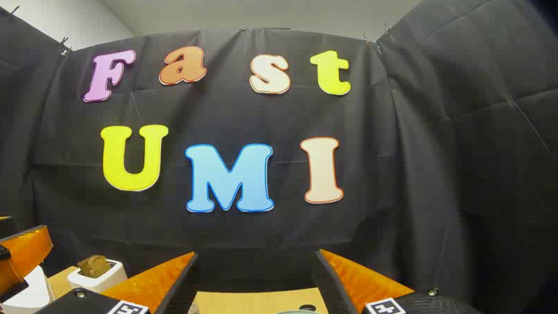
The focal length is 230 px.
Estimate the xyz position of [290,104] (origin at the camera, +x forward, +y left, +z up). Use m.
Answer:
(0.938, -0.054, 0.255)

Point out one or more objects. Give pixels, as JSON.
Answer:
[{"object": "white cooker", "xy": [24, 301]}]

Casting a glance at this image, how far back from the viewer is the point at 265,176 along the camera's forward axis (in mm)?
855

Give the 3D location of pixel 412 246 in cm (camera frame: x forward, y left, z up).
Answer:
(67.1, -50.6, -37.0)

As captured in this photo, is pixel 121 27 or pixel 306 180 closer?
pixel 306 180

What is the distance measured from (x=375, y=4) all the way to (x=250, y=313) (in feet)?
9.67

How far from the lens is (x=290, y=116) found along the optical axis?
0.92 metres

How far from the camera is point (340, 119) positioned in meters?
0.96

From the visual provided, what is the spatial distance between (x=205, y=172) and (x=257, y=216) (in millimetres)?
278

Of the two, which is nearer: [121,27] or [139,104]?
[139,104]

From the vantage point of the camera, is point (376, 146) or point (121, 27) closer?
point (376, 146)

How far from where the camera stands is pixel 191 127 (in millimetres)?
847

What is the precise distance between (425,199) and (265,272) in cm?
68.4

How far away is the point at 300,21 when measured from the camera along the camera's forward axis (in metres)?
2.08

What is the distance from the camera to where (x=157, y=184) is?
0.78 m

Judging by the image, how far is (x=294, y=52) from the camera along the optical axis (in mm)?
1012

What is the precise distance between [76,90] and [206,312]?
120.7 cm

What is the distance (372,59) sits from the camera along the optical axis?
1059 millimetres
